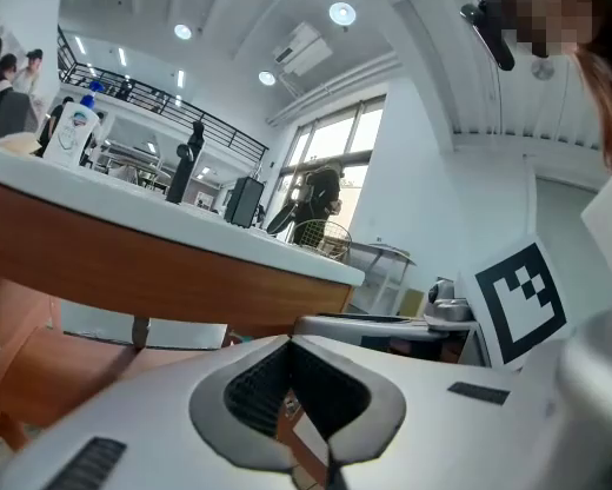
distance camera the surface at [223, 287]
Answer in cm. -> The camera is 15.4 cm from the surface at [223, 287].
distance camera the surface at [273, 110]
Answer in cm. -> The camera is 574.3 cm from the surface at [273, 110].
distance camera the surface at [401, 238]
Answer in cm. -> The camera is 223.2 cm from the surface at [401, 238].
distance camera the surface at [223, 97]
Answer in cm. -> The camera is 467.5 cm from the surface at [223, 97].
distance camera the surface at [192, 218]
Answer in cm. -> The camera is 12.3 cm from the surface at [192, 218].
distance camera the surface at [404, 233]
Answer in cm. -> The camera is 222.5 cm from the surface at [404, 233].
